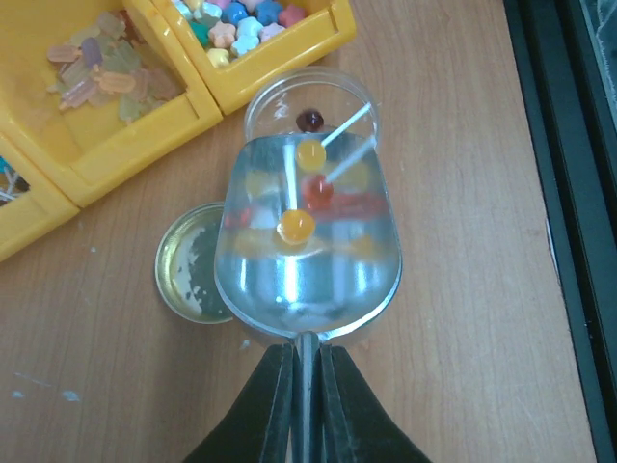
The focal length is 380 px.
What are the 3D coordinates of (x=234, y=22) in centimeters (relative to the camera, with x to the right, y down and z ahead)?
(-6.0, -18.1, 32.0)

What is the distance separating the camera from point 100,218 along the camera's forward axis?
28.8 cm

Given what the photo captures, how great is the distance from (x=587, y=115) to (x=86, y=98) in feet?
1.310

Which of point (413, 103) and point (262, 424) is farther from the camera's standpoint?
point (413, 103)

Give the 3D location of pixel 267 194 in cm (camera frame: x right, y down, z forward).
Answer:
(-1.3, -1.4, 13.3)

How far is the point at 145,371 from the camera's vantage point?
249mm

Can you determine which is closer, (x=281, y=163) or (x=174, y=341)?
(x=281, y=163)

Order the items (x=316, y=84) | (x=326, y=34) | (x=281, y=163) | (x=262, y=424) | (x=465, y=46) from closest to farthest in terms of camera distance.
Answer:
(x=262, y=424), (x=281, y=163), (x=316, y=84), (x=326, y=34), (x=465, y=46)

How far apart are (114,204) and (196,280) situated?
0.311ft

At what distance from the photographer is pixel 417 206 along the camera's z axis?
265 millimetres

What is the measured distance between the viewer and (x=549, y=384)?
223 mm

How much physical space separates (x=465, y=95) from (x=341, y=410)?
28.9cm

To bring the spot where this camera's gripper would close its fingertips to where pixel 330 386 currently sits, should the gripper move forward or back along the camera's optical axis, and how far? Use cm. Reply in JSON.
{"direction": "back", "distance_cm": 2.5}

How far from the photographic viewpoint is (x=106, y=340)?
25.8 centimetres

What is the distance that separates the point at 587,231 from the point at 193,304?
0.885 ft

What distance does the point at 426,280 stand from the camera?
24.9 centimetres

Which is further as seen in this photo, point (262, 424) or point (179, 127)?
point (179, 127)

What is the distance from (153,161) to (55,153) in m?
0.064

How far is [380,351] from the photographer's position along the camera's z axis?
238mm

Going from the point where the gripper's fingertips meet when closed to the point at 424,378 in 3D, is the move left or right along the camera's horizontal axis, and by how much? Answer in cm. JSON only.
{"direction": "right", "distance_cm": 7.3}

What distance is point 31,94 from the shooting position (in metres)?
0.310

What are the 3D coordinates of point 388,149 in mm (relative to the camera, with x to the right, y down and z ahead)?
(62, -63, 282)

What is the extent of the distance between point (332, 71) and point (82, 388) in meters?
0.266

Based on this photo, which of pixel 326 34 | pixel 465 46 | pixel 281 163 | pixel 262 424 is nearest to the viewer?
pixel 262 424

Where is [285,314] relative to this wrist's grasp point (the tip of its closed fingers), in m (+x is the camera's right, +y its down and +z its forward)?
(-0.006, -0.012, 0.009)

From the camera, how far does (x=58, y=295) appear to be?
0.272m

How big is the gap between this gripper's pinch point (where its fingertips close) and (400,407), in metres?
0.161
